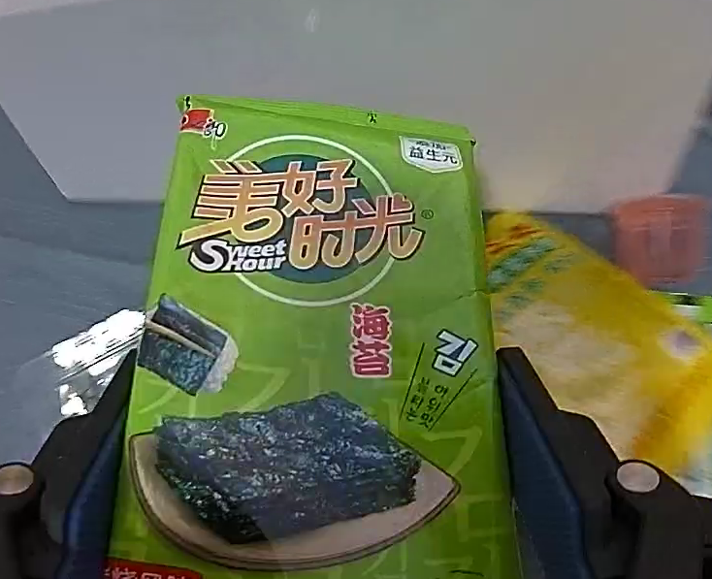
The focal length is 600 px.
Between the white box seen at 351,60 and the yellow bag seen at 613,341, what's the distance?
=> 5.1 in
How far from the surface at 149,526 is the green seaweed snack packet seen at 312,390?
=> 1.5 in
Which object, the surface at 171,47 or the surface at 149,526, has more distance to the camera?
=> The surface at 171,47
Is the yellow bag seen at 613,341 out past 10 in from the camera? Reply YES or NO.
=> NO
